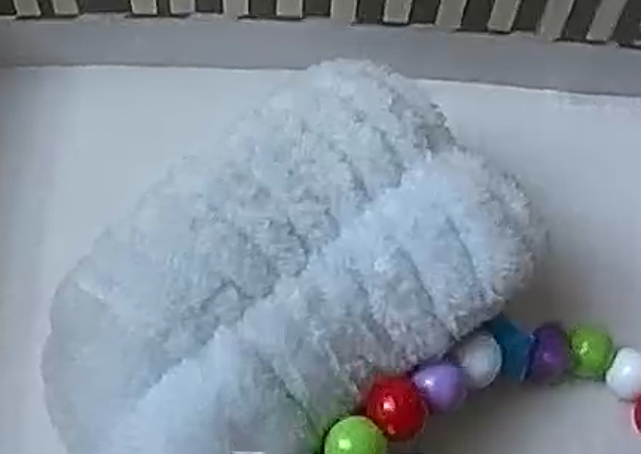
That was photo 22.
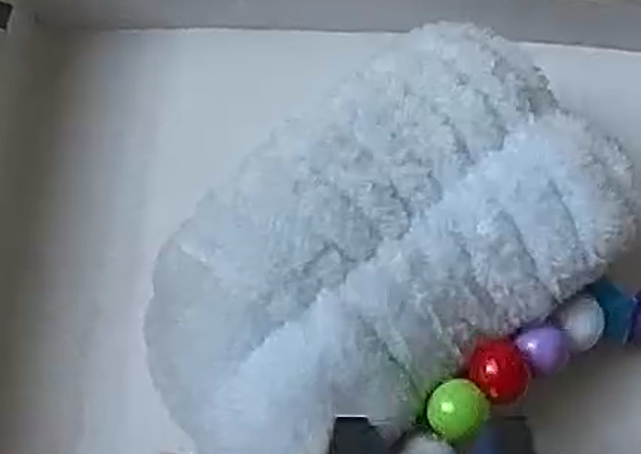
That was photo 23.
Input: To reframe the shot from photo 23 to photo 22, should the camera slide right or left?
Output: right
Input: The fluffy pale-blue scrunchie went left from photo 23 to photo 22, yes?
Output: yes
